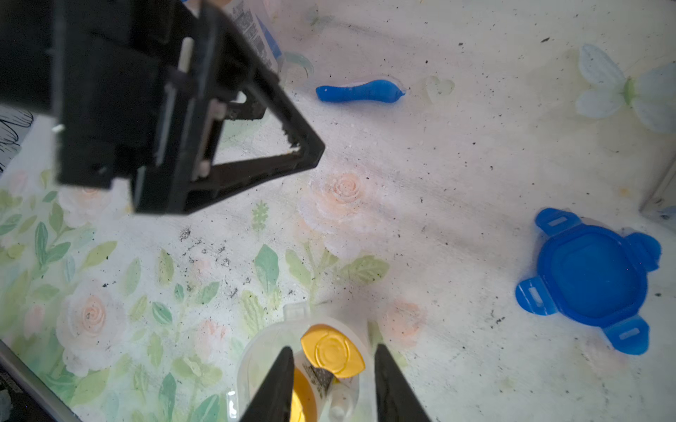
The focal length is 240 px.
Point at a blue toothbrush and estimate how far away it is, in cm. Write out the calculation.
Pixel: (360, 91)
Edge pixels: (315, 90), (405, 90)
Apparent size = 405 - 315 = 90 px
Real size ≈ 11.0 cm
Distance from the camera = focal length · real size / apparent size = 240 · 11.0 / 90 = 29.3 cm
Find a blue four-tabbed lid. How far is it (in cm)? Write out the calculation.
Pixel: (592, 277)
Edge pixels: (580, 322), (607, 228)
Apparent size = √((607 - 580)² + (322 - 228)²) = 98 px
Real size ≈ 8.6 cm
Distance from the camera = focal length · real size / apparent size = 240 · 8.6 / 98 = 21.1 cm
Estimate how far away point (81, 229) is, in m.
0.342
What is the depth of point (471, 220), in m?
0.254
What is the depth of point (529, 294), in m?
0.227
